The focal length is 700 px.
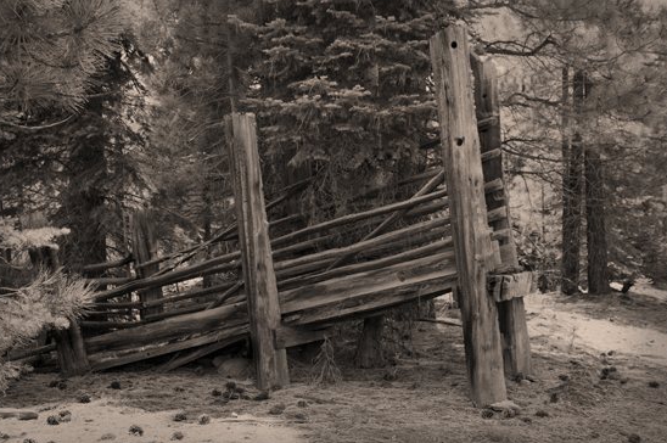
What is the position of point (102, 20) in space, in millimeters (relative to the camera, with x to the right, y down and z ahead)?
(-1376, -1202, 4170)

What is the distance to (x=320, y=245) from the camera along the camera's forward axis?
8.60m

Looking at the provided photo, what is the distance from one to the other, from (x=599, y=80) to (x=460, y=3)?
2.46 meters

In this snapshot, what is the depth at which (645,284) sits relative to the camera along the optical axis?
52.8 feet

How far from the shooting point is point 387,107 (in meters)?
7.76

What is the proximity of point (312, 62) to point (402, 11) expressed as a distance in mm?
1199

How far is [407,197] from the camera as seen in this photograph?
8607 millimetres

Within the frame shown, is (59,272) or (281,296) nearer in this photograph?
(59,272)

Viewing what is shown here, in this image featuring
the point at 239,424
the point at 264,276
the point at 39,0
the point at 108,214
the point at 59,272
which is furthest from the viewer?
the point at 108,214

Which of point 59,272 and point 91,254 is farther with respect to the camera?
point 91,254

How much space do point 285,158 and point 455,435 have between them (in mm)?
4932

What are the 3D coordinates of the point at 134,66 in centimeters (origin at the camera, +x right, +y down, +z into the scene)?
(-277, -216, 974)

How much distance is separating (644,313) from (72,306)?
10.6 metres

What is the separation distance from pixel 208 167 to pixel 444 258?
5.18 m

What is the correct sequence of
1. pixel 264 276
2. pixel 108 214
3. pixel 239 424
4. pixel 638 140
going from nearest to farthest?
pixel 239 424 → pixel 264 276 → pixel 108 214 → pixel 638 140

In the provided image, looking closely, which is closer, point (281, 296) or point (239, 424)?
point (239, 424)

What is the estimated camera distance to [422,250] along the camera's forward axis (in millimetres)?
6883

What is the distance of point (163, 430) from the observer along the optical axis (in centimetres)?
560

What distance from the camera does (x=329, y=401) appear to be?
6.55 meters

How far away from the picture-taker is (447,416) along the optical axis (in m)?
6.02

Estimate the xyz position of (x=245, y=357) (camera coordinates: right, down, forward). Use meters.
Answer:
(-1.01, 1.55, 7.98)

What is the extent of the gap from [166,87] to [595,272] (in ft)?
28.1

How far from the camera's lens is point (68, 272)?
8.36 meters
